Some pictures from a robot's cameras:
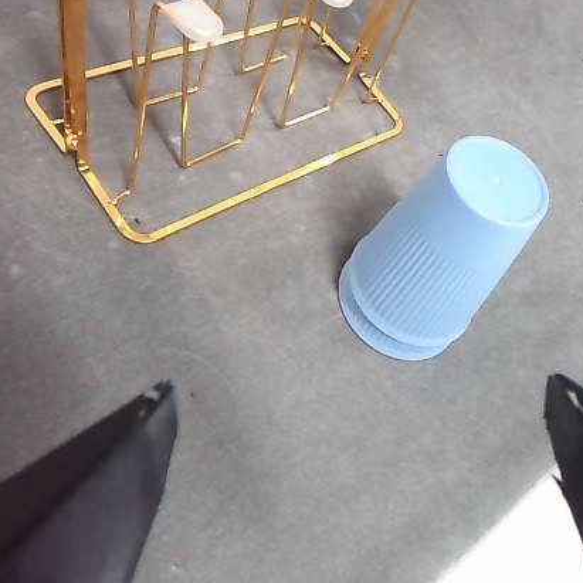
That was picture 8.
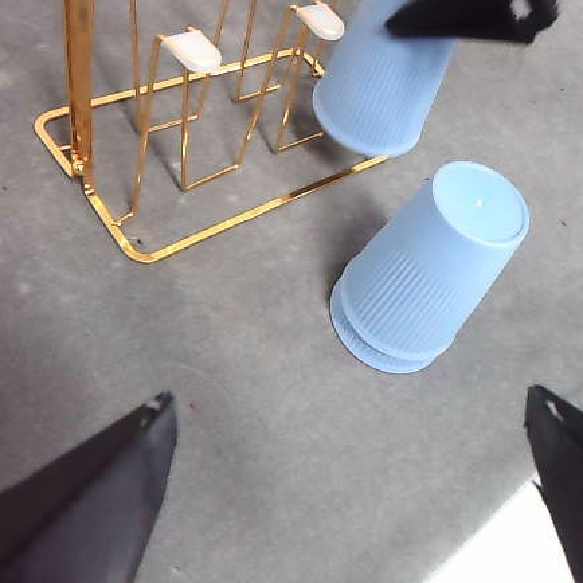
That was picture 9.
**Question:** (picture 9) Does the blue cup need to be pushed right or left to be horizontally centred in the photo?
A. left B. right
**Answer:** A.

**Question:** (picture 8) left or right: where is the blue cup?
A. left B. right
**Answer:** B.

